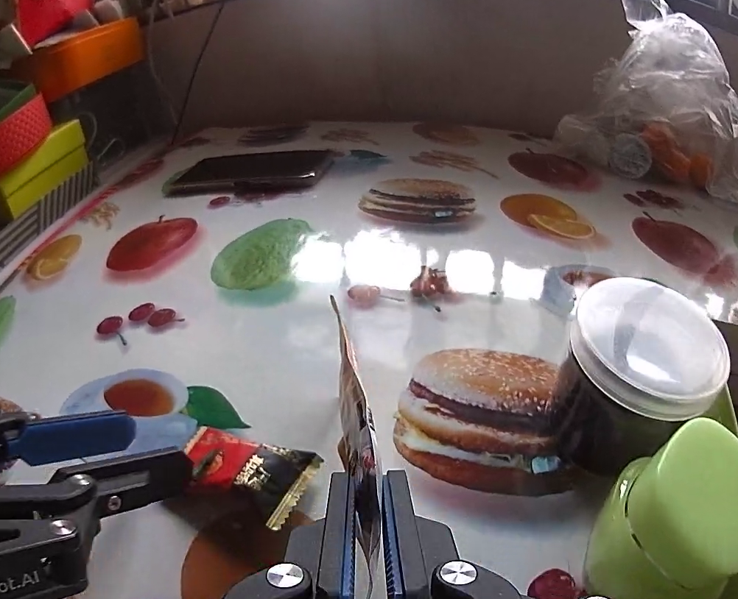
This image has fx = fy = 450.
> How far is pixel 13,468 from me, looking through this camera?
approximately 19 centimeters
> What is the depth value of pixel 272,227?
approximately 35 centimeters
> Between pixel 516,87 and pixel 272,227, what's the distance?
approximately 37 centimeters
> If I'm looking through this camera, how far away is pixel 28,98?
approximately 37 centimeters
